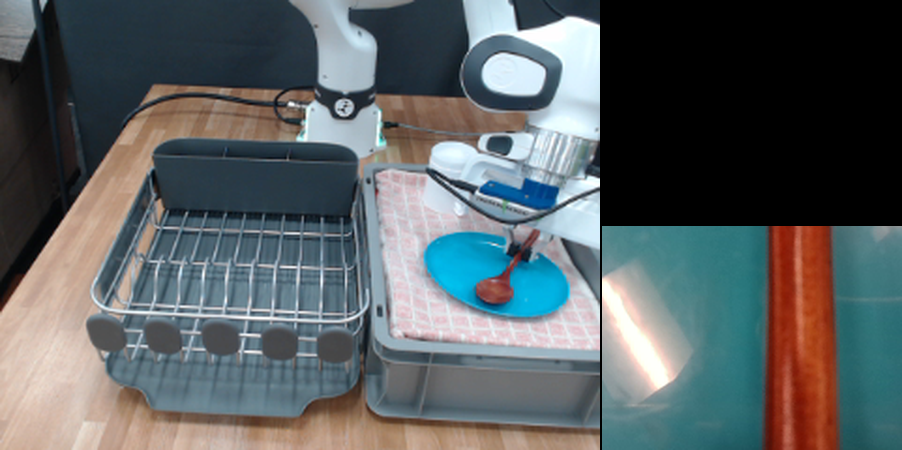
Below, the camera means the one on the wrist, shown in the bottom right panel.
Query: How far off is the spot at 746,277 from whoever took this picture? Roughly is fine.
Result: Approx. 3 inches
Query: How far off is the spot at 680,259 from whoever took this picture? Roughly is fine.
Result: Approx. 3 inches
Query: How far away from the viewer does the spot at 855,425 sit? Roughly is fine.
Result: Approx. 3 inches
